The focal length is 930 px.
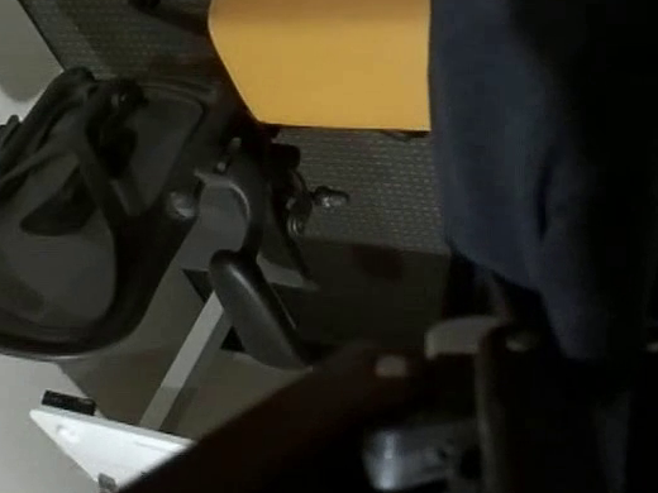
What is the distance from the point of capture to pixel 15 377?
8.132 feet

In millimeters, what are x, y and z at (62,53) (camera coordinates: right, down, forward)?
(-649, -474, 2287)

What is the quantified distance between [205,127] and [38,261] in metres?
0.327

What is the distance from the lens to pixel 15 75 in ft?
7.431

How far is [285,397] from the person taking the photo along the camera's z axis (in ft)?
0.381

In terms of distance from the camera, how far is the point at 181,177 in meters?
1.414

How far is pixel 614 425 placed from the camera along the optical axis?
0.384ft

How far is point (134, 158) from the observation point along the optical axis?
1455 mm

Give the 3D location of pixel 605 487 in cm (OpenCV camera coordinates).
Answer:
(2.7, 2.4, 9.1)

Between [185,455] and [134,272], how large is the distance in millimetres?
1232

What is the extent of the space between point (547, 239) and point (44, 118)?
1.577m

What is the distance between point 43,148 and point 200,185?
28.2 cm

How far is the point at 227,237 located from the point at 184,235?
0.066 metres

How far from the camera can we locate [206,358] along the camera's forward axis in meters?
3.116

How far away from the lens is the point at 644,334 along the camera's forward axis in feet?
0.427

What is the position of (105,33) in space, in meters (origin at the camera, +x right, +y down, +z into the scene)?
(-0.515, -0.496, 2.161)

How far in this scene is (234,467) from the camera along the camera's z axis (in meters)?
0.102
